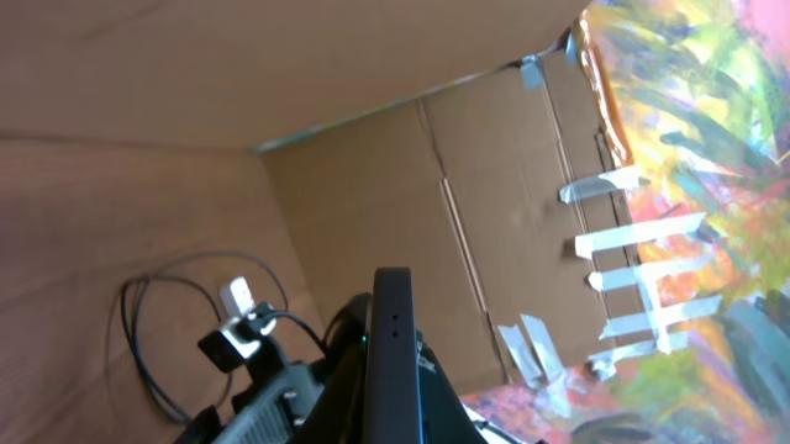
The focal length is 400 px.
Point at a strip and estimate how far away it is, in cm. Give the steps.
Pixel: (643, 232)
Opposite edges: (575, 249), (703, 217)
Span in pixels = √((703 - 575)² + (249 - 217)²) = 132 px
Real span ≈ 32.0 cm
Depth = focal length · real span / span in pixels = 400 · 32.0 / 132 = 97.0 cm
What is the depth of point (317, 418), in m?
0.061
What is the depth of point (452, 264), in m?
1.049
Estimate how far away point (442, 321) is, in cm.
107.6
